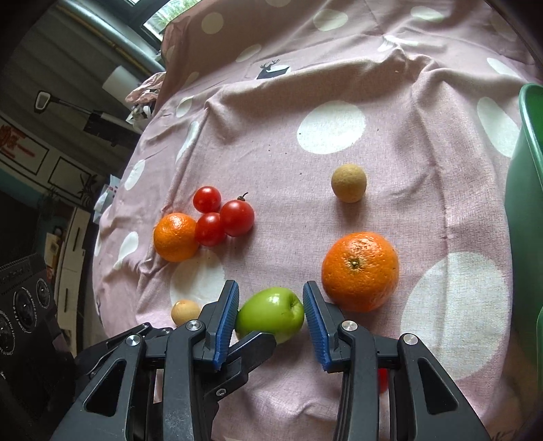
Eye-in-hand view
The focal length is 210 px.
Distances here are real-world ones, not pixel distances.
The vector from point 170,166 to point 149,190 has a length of 55 mm.
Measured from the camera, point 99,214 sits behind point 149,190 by 481 mm.
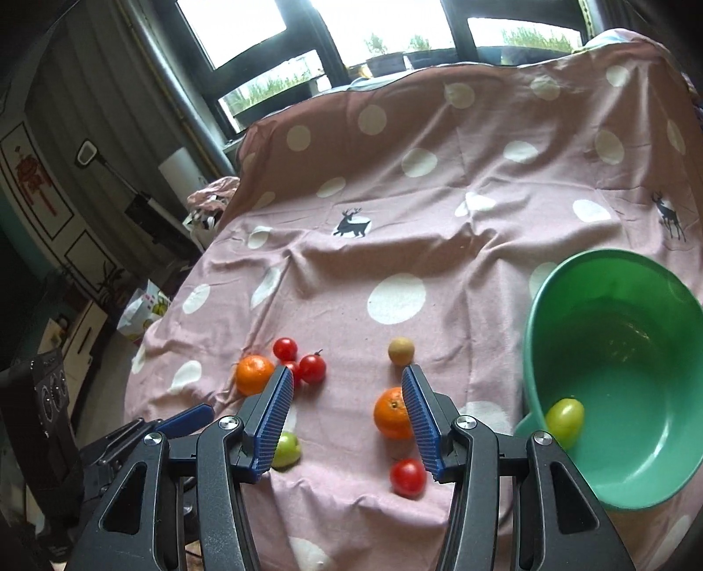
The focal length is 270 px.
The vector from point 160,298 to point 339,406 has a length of 1040 mm.
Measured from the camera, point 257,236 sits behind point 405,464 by 342 mm.
